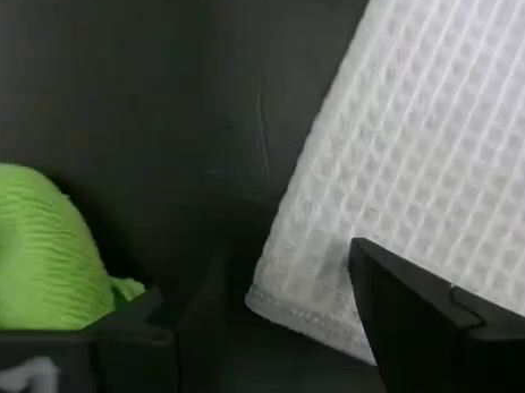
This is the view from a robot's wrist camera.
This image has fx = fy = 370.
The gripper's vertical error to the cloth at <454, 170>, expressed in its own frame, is 2.0 cm up.
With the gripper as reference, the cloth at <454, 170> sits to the right.
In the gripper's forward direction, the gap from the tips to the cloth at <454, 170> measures 1.7 cm.
